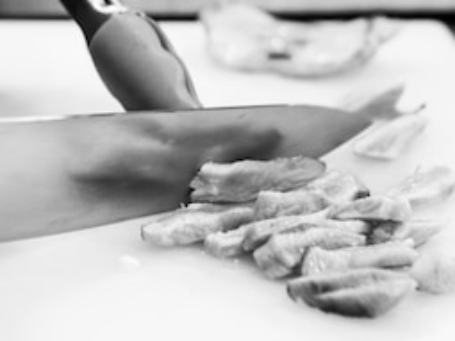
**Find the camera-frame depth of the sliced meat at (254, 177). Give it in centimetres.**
Its depth is about 95.4 centimetres.

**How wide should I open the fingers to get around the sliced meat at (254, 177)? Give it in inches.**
Probably around 0.7 inches.

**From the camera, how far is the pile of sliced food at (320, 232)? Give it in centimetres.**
91.5 centimetres.

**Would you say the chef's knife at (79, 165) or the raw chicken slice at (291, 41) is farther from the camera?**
The raw chicken slice is more distant.

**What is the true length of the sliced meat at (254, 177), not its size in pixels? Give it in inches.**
I'd say 2.4 inches.

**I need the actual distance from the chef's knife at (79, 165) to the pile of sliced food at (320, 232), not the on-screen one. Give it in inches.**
It's about 4.2 inches.

